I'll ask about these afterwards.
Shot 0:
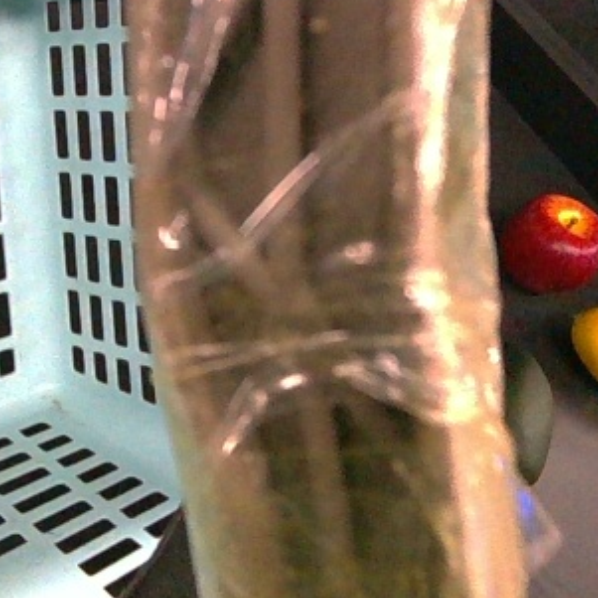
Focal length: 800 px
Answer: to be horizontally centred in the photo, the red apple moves left.
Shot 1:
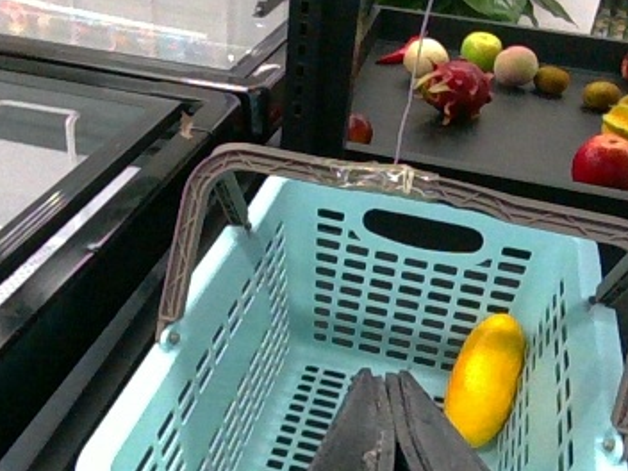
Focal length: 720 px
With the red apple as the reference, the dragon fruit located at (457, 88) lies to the left in the picture.
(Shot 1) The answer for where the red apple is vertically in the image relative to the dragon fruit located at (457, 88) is down.
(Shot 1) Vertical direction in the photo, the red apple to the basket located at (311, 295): down.
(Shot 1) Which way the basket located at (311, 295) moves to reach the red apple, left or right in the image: right.
